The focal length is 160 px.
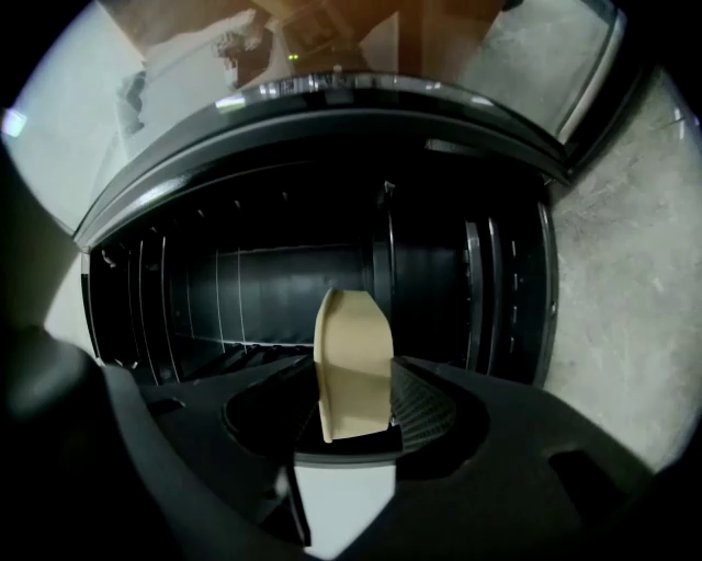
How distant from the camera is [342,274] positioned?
0.42 m

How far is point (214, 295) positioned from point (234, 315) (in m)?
0.10

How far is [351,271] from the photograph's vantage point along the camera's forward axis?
1.365ft

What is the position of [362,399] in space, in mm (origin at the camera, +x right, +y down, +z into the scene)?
(6, 76, 88)

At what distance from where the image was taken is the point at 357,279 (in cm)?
41.5

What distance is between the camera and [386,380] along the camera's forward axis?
0.297ft

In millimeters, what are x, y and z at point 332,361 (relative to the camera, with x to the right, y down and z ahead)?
(-11, 49, 90)

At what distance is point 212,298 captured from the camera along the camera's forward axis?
0.42m

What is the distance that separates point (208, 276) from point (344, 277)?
42.7 centimetres

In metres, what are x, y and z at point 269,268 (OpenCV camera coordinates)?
(-0.225, -0.021, 0.419)

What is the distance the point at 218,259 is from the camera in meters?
0.42

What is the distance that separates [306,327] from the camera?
417mm

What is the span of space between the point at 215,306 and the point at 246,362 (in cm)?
21.9

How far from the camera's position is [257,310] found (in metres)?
0.42

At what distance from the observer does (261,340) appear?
1.368 feet
